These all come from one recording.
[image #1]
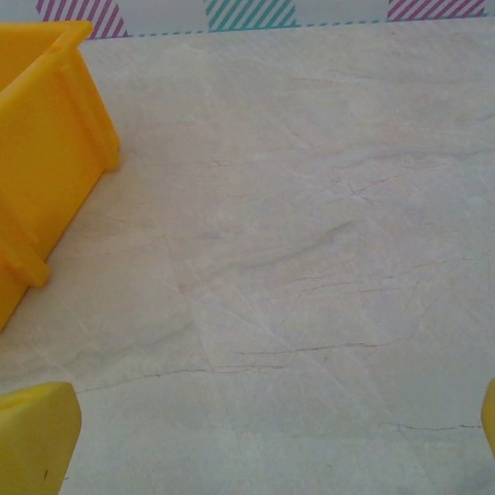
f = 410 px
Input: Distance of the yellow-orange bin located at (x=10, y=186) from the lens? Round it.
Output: The yellow-orange bin located at (x=10, y=186) sits about 18 cm away.
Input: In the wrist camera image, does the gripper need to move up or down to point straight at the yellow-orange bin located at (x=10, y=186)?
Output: Needs to go up.
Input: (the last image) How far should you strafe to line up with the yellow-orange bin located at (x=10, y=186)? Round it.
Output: Best guess: 12 cm left.
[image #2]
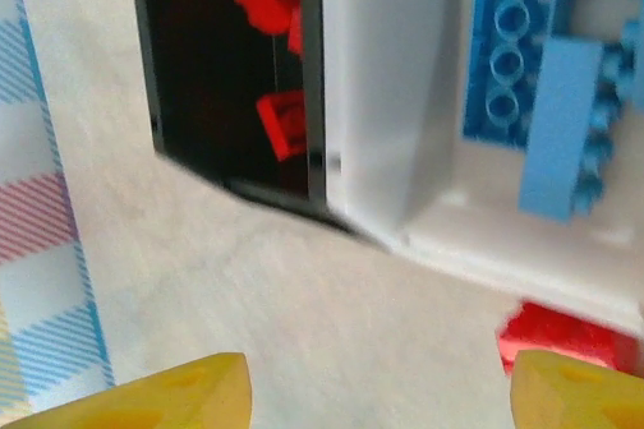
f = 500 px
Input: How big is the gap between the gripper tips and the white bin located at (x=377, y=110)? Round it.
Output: I estimate 11 cm.
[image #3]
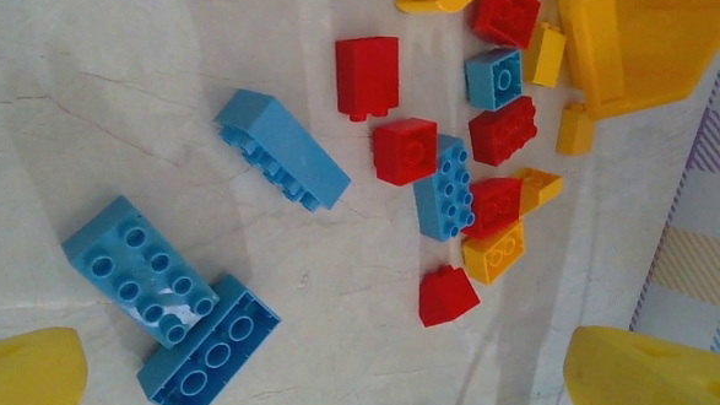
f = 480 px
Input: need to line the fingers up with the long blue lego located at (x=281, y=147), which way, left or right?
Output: left
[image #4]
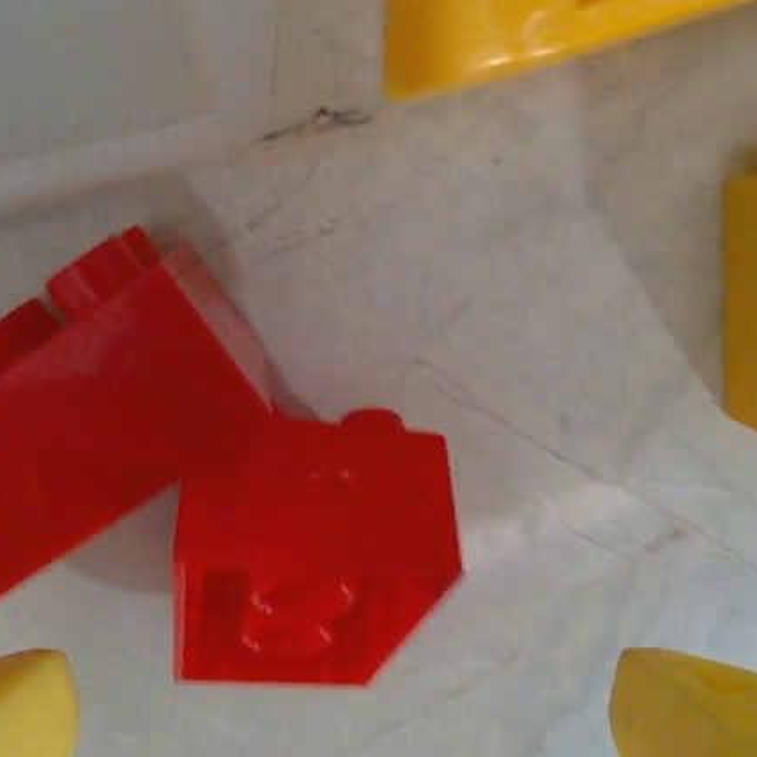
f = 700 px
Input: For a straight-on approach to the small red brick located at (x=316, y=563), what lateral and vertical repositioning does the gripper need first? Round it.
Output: Needs 0 cm left and 3 cm up to point at the small red brick located at (x=316, y=563).
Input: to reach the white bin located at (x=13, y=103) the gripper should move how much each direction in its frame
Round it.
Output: 3 cm left, 7 cm up and 1 cm back, gripper frame.
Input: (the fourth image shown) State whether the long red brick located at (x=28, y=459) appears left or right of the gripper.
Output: Hmm, left.
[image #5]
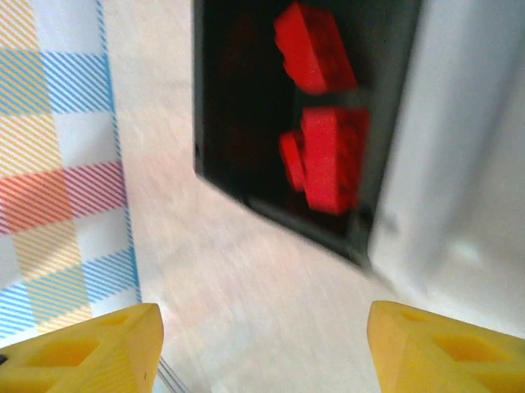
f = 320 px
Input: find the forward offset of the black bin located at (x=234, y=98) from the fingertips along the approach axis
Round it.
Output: About 13 cm along the axis.
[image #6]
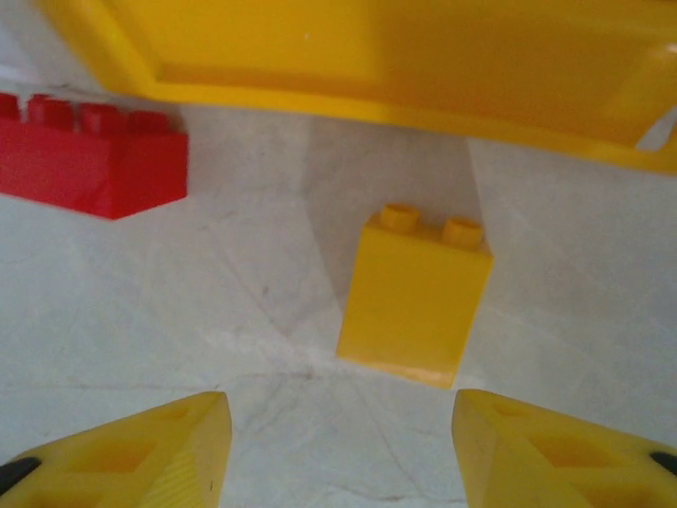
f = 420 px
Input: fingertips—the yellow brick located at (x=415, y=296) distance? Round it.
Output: Close to 3 cm.
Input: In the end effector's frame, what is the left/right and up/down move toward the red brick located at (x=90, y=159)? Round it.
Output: Roughly 6 cm left and 5 cm up.
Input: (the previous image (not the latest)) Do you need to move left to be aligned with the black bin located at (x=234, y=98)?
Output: yes
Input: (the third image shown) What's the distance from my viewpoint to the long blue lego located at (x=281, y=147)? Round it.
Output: 21 cm, roughly.
